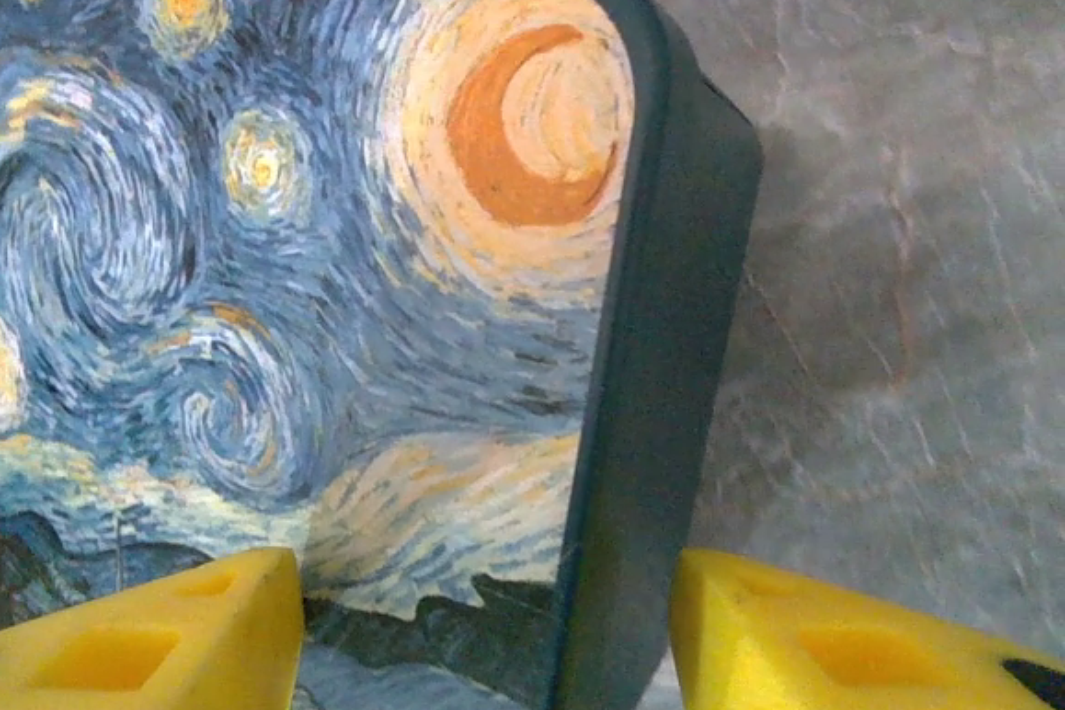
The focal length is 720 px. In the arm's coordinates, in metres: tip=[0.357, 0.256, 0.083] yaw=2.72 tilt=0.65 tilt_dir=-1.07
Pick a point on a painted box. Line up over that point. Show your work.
Painted box: at (339, 262)
Going straight down, the gripper lands at: (486, 582)
Gap right in the image ~ -0.015 m
Gap up in the image ~ 0.041 m
Image right, in the arm's axes = (cos(yaw), sin(yaw)) = (cos(2.72), sin(2.72)) = (-0.912, 0.409)
Image up, in the arm's axes = (-sin(yaw), cos(yaw)) = (-0.409, -0.912)
Move = gap right * image right + gap up * image up = -0.015 * (-0.912, 0.409) + 0.041 * (-0.409, -0.912) = (-0.003, -0.044) m
Target = tip + move = (0.357, 0.256) + (-0.003, -0.044) = (0.354, 0.212) m
Distance to move = sqrt((-0.003)**2 + (-0.044)**2) = 0.044 m
Lined up before moving (within 0.02 m)? 0.044 >= 0.02, so no
